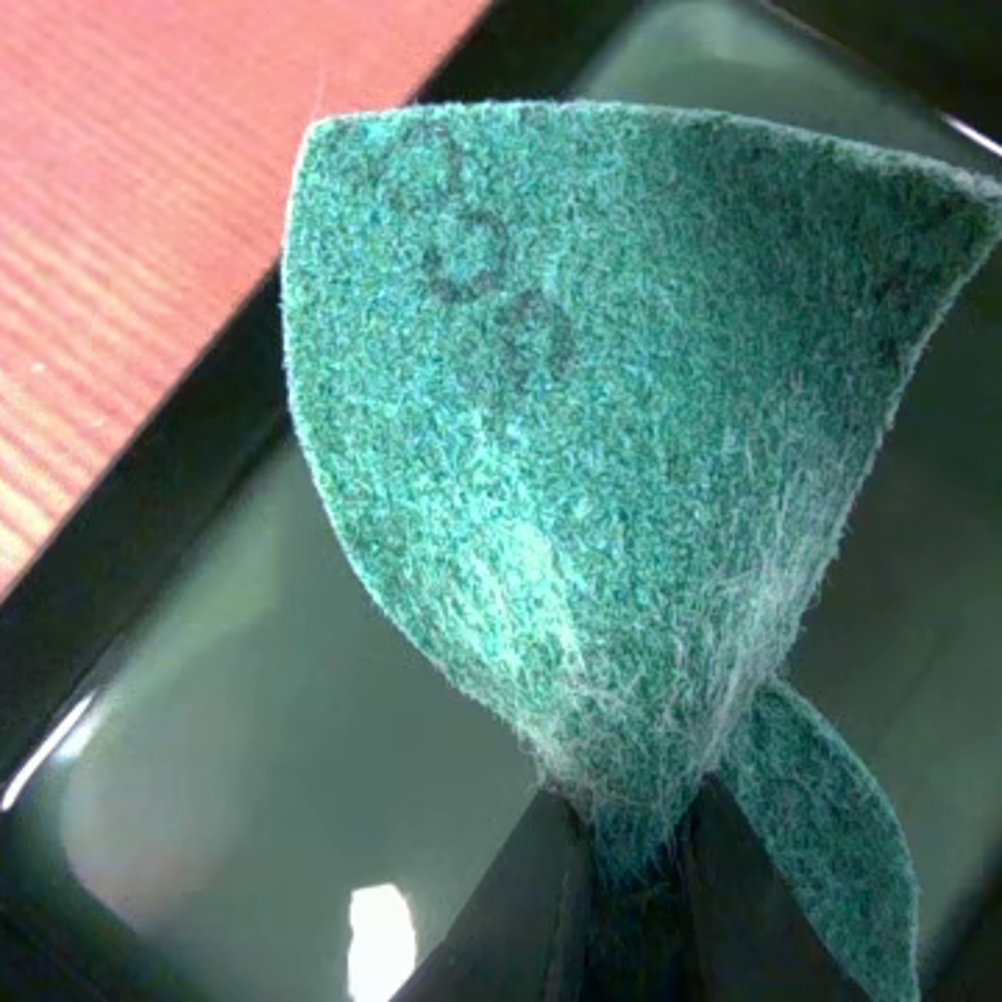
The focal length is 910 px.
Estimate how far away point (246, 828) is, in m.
0.188
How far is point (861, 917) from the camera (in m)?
0.096
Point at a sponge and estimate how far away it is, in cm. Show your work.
Location: (616, 293)
Edge pixels: (569, 798), (669, 110)
Size in pixels = √((669 - 569)² + (798 - 110)²) = 695 px
True size ≈ 6.2 cm
Depth = focal length · true size / size in pixels = 910 · 6.2 / 695 = 8.1 cm
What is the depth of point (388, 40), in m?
0.219
